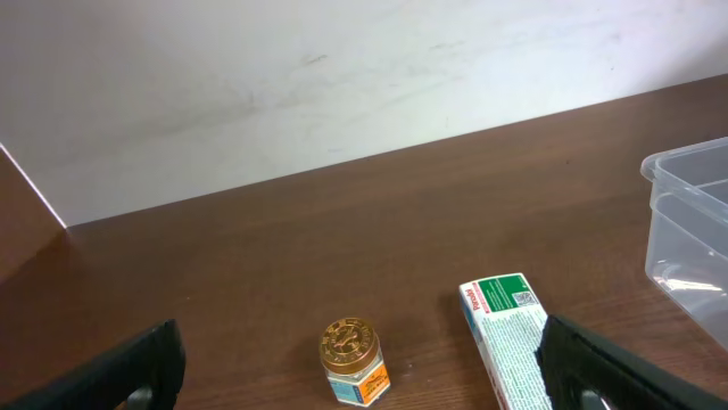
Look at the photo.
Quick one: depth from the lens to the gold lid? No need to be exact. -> 24 cm
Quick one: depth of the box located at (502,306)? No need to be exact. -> 27 cm
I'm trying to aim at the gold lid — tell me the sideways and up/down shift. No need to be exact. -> 1 cm left, then 11 cm down
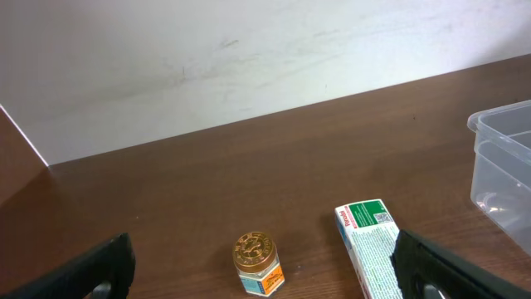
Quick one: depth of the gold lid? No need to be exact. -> 24 cm
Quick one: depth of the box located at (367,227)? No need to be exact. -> 26 cm
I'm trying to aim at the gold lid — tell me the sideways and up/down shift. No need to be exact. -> 1 cm left, then 11 cm down
